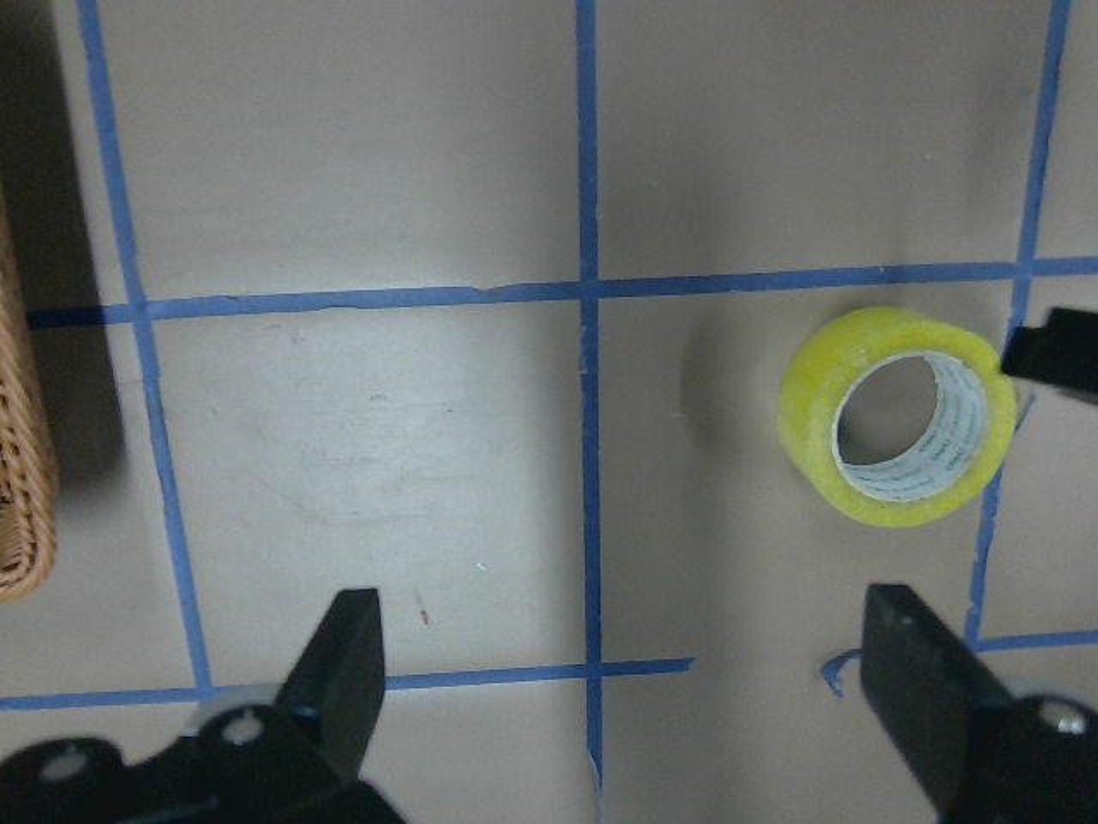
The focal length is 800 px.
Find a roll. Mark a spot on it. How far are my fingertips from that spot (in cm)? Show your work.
Where the fingertips would meet: pixel (620, 604), depth ≈ 15.9 cm
Roll: pixel (904, 490), depth ≈ 42.3 cm
Ahead = object depth − fingertip depth = 42.3 − 15.9 = 26.4 cm
Right of the fingertips ≈ 16.9 cm
Down from the fingertips ≈ 0.4 cm
Total distance = √(ahead² + right² + down²) = √(26.4² + 16.9² + 0.4²) = 31.3 cm
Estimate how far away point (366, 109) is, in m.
0.389
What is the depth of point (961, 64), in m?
0.400
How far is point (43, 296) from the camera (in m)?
0.405
